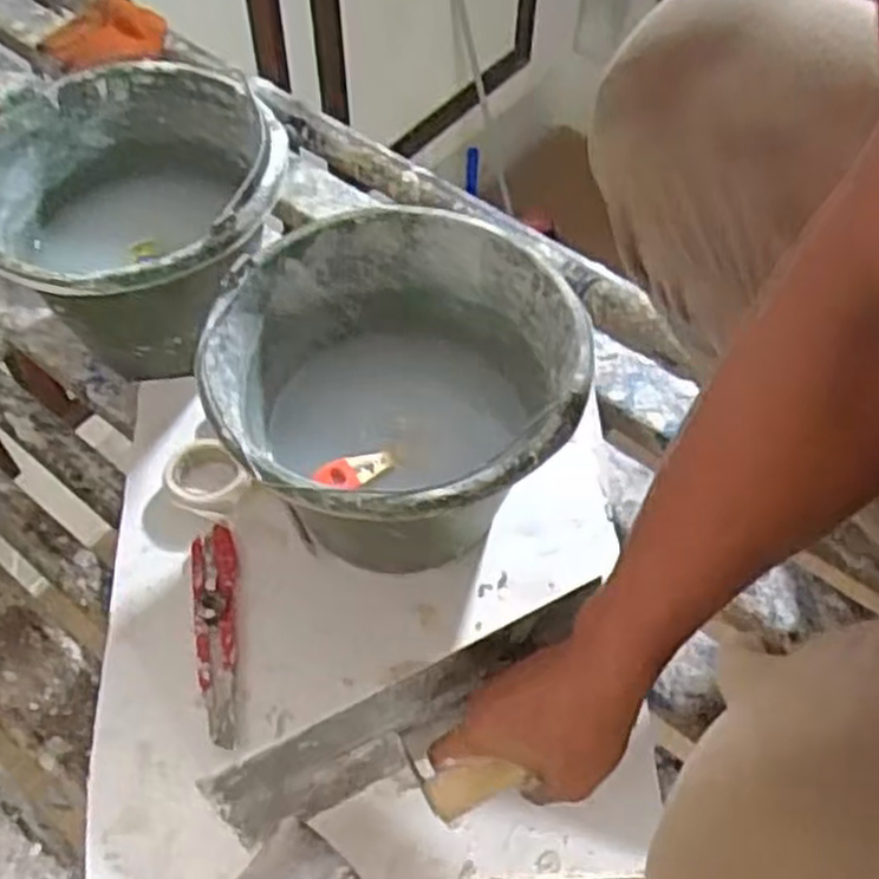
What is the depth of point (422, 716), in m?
0.512
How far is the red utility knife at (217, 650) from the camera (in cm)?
68.6
